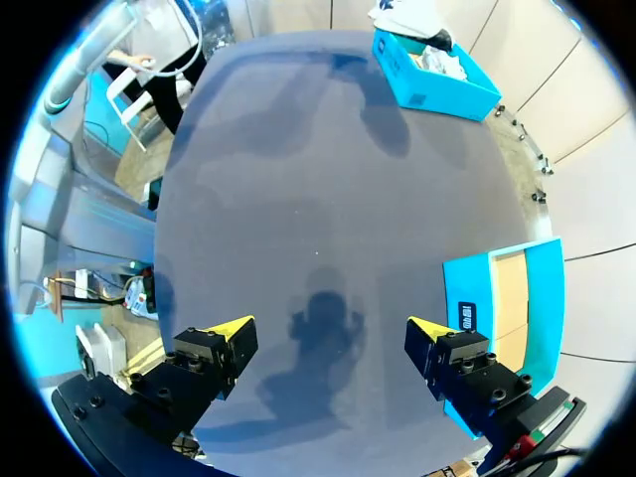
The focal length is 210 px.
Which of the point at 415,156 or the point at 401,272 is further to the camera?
the point at 415,156

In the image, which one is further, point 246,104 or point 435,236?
point 246,104

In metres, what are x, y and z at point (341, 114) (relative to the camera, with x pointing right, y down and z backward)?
(0.023, -0.313, -0.437)

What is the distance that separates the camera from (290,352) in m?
0.348

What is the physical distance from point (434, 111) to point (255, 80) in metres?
0.536

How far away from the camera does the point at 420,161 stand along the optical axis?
421 mm

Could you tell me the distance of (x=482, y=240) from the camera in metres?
0.394

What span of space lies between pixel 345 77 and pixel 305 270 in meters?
0.550

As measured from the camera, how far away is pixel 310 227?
38.8cm

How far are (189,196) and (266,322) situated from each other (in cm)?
33.2

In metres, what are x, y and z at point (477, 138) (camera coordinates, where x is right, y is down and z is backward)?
(0.426, -0.311, -0.446)

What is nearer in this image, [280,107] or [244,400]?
[244,400]

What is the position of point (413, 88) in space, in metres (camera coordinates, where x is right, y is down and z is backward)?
(0.198, -0.376, -0.374)

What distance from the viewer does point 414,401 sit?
331 mm

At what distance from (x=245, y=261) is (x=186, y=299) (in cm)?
16.9

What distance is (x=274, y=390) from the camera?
0.332m

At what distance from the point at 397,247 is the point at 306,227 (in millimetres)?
175

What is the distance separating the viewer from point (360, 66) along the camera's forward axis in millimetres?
480

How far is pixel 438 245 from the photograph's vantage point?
1.277 feet

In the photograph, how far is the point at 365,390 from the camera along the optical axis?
0.337 meters

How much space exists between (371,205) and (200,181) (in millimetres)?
387

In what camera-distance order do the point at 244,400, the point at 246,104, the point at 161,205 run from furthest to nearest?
1. the point at 246,104
2. the point at 161,205
3. the point at 244,400

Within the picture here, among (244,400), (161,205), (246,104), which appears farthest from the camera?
(246,104)
